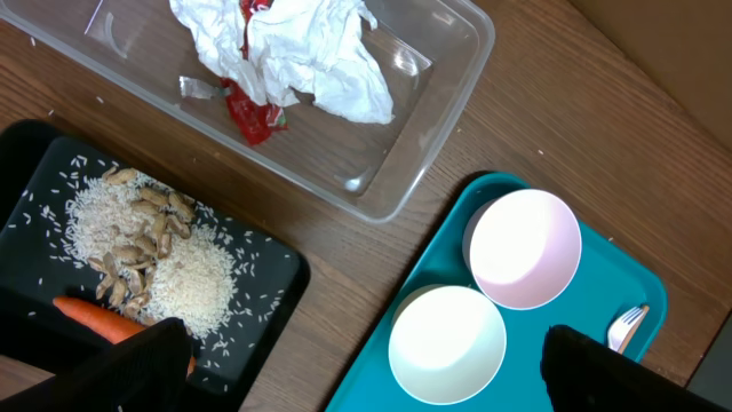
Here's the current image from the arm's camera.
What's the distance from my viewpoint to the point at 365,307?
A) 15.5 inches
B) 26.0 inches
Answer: A
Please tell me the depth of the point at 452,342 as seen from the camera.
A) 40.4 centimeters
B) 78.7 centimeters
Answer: A
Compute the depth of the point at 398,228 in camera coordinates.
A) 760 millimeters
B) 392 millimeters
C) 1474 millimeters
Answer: B
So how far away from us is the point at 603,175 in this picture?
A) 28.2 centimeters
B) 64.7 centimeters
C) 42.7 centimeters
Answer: C
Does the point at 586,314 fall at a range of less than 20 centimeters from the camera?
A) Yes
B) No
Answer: B
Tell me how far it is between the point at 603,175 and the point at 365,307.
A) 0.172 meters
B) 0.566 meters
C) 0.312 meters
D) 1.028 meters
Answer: C
